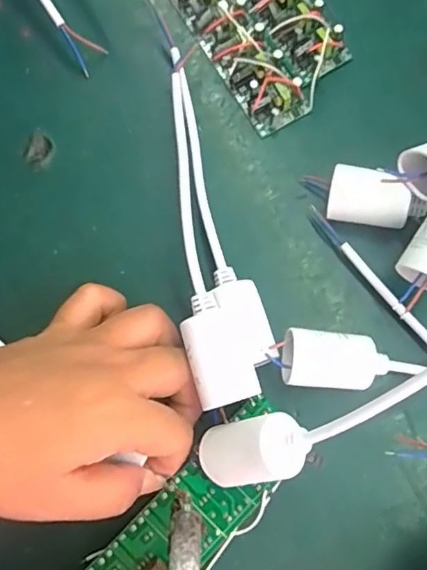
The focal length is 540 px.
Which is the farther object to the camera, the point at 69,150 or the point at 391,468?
the point at 69,150

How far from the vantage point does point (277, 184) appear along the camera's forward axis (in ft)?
1.039

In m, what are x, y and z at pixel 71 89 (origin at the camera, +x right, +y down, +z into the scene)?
(-0.082, -0.114, 0.337)

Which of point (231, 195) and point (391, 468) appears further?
point (231, 195)

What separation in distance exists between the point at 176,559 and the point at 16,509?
67 mm

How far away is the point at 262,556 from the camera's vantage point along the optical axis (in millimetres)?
267

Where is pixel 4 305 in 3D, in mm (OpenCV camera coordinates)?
(-112, 12, 305)

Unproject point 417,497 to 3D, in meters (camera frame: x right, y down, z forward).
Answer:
(0.107, 0.112, 0.271)

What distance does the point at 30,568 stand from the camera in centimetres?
27.4

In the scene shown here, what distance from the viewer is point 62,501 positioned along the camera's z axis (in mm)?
223

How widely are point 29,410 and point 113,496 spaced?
54 millimetres

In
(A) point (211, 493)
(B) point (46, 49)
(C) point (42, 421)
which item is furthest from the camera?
(B) point (46, 49)

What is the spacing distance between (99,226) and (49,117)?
0.244 ft

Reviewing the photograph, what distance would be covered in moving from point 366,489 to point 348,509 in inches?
0.56

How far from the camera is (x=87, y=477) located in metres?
0.228

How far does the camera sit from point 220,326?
0.842 ft

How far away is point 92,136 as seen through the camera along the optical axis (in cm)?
32.4

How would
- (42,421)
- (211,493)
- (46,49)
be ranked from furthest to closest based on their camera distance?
(46,49)
(211,493)
(42,421)

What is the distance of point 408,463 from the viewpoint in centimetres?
27.5

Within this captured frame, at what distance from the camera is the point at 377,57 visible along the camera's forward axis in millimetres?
344

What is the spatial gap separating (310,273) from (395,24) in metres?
0.172

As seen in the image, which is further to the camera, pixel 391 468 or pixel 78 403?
pixel 391 468

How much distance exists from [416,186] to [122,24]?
20.6 centimetres
